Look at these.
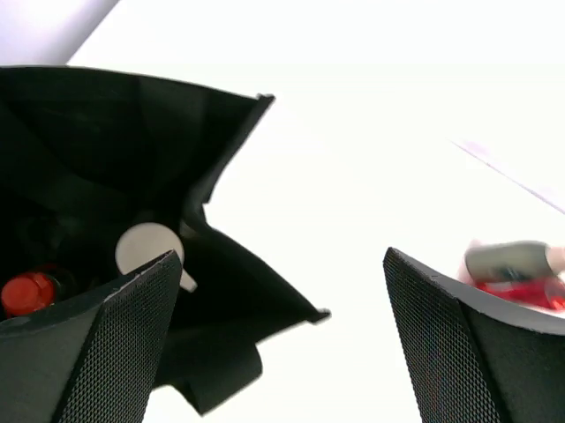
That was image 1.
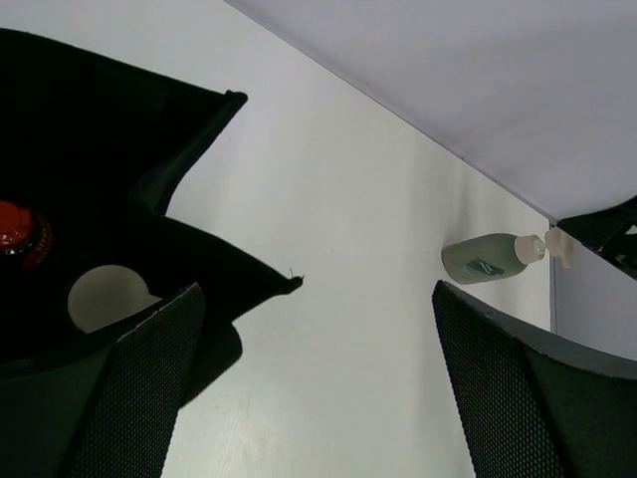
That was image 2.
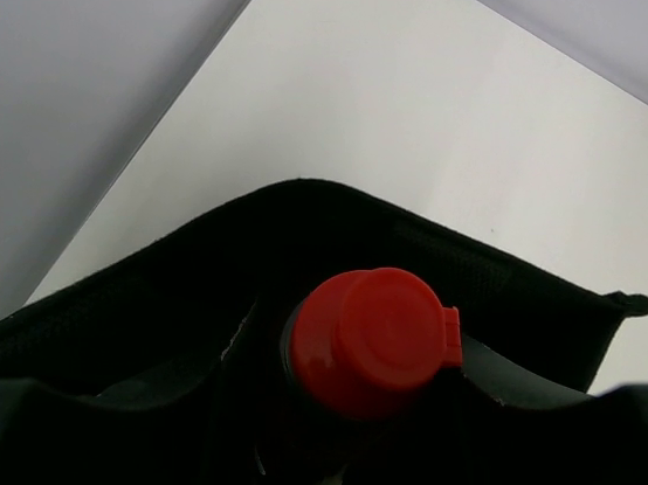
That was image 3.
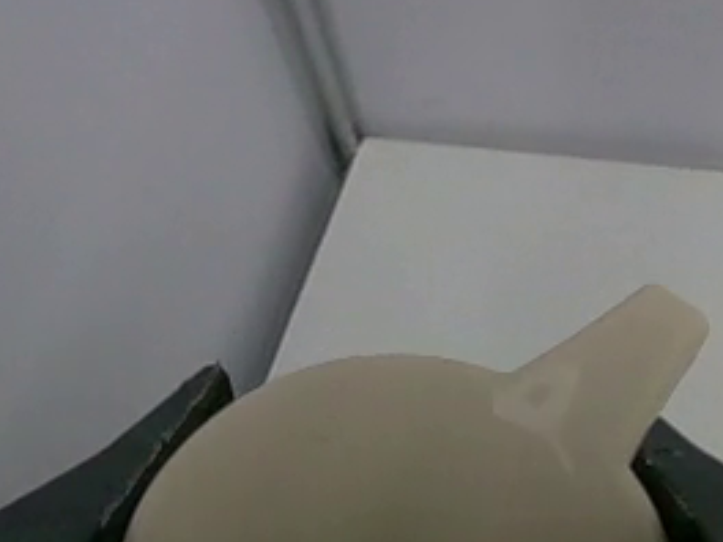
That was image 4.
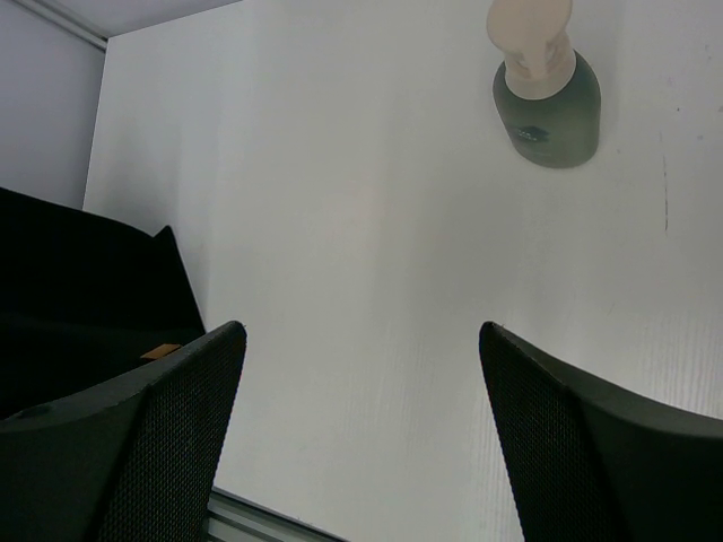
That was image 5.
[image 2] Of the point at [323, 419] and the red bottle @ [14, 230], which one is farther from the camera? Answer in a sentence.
That's the point at [323, 419].
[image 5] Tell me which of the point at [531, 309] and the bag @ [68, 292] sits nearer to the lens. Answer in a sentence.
The point at [531, 309] is nearer.
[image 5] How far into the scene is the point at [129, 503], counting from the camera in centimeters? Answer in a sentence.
It's about 7.7 centimetres away.
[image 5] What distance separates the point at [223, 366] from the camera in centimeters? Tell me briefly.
Looks like 12.6 centimetres.
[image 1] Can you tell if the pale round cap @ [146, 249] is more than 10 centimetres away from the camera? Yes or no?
Yes.
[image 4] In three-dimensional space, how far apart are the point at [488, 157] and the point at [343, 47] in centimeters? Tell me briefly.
approx 13.6 centimetres
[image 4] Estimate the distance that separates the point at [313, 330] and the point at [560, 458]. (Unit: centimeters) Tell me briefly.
Somewhere around 65.6 centimetres.
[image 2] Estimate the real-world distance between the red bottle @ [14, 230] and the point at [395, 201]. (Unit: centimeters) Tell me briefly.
Somewhere around 57.0 centimetres.
